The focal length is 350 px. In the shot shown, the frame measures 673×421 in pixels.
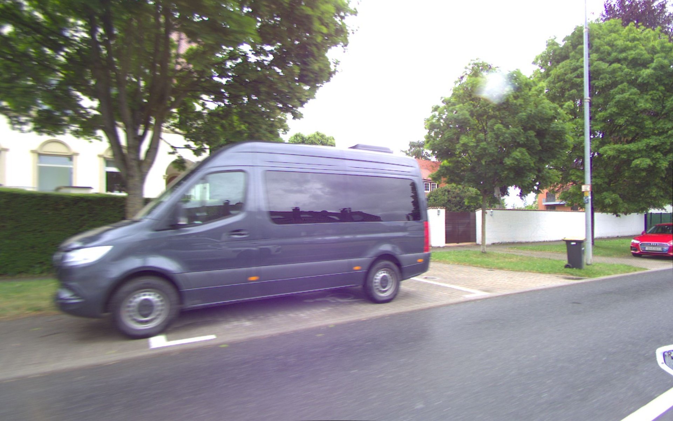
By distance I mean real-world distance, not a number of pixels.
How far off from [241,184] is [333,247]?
5.61 feet

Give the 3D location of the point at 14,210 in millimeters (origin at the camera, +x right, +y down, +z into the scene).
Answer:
(-8901, -68, 9476)

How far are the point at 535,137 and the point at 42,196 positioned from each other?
50.4ft

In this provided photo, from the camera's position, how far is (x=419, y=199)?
6646mm

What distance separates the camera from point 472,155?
1301 cm

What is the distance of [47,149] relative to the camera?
15.9m

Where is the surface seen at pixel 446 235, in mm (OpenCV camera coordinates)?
(6056, 1221, 19521)

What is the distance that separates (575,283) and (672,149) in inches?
423

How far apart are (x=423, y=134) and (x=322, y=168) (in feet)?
28.6

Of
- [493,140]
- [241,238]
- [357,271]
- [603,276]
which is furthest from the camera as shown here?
[493,140]

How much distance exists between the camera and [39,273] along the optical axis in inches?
337

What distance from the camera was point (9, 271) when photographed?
9.42m

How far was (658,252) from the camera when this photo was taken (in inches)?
536

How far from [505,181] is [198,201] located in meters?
11.1

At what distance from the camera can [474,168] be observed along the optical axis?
13.1 meters

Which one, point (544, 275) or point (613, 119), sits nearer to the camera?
point (544, 275)

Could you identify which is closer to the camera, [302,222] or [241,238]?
[241,238]

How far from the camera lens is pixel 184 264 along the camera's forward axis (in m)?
4.46

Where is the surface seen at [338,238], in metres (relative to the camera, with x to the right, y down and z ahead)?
(-0.01, 0.39, 5.56)

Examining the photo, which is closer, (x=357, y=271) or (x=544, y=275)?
(x=357, y=271)

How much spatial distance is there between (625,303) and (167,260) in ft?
24.7

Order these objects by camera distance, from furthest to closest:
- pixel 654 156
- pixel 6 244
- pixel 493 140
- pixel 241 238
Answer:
1. pixel 654 156
2. pixel 493 140
3. pixel 6 244
4. pixel 241 238

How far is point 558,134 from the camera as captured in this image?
11.6 meters
